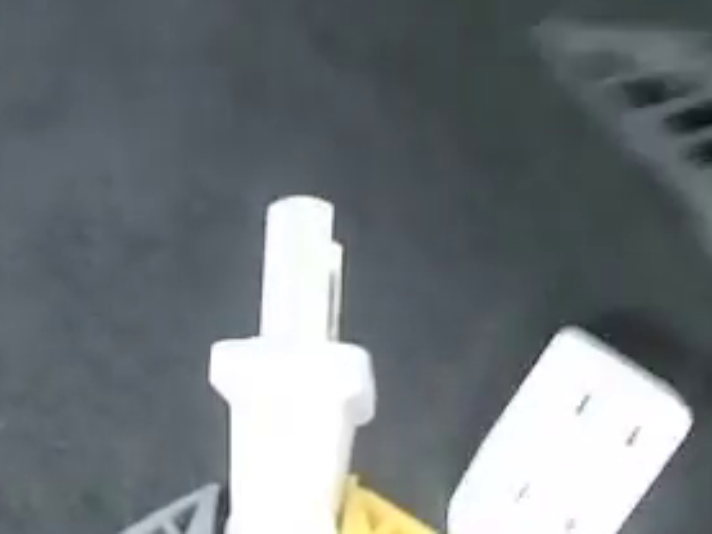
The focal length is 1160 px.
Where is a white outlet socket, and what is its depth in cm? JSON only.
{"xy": [566, 463], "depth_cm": 23.9}
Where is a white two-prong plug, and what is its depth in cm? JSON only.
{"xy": [284, 471], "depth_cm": 12.3}
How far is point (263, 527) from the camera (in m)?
0.12
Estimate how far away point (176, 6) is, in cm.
25.2
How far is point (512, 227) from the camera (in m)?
0.25
